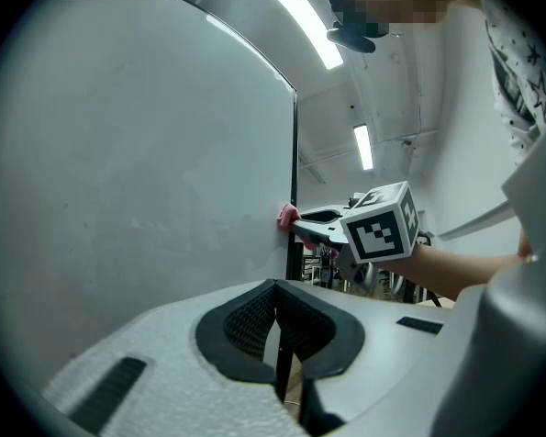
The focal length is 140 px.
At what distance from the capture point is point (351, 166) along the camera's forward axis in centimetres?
316.4

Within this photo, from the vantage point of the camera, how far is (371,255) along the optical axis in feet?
0.442

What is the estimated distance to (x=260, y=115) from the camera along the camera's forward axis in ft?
0.854

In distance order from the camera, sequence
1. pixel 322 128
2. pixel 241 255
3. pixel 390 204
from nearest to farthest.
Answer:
pixel 390 204
pixel 241 255
pixel 322 128

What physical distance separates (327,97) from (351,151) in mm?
1174

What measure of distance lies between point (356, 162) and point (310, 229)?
12.170ft

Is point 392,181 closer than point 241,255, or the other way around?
point 241,255

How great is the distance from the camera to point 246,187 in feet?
0.724

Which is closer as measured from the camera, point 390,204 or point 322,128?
point 390,204

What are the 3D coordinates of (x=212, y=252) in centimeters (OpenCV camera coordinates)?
(-7.9, 4.4, 17.1)

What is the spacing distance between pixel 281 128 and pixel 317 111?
2.432 meters

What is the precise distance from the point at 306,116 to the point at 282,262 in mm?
2708

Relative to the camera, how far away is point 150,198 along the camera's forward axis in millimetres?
123

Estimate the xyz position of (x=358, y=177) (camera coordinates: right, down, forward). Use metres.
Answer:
(2.398, -1.133, 3.437)

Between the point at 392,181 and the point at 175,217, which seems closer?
the point at 175,217

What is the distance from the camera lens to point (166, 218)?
0.441 feet

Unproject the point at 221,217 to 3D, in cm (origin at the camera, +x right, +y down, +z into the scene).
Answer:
(-7.1, -0.2, 18.5)

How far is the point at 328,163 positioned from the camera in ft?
10.634

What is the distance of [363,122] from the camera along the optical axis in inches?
76.71

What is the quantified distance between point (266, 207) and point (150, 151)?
192mm

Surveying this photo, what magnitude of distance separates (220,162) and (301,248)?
225 mm

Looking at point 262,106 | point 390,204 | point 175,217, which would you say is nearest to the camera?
point 390,204

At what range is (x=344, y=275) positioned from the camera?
191 mm
